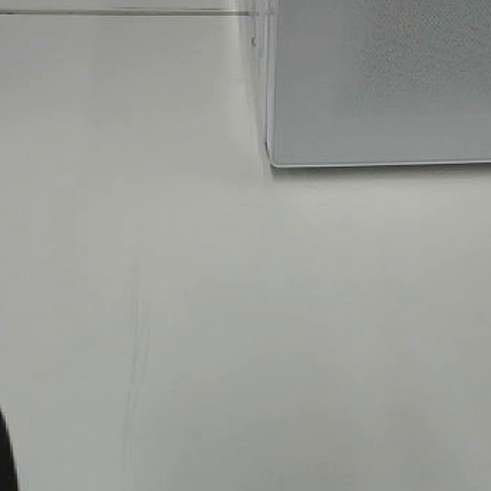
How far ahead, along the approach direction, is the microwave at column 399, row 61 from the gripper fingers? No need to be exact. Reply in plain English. The approach-axis offset between the TCP and the microwave at column 399, row 61 is 39cm.
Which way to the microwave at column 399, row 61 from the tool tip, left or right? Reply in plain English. In this image, the microwave at column 399, row 61 sits on the gripper's right.
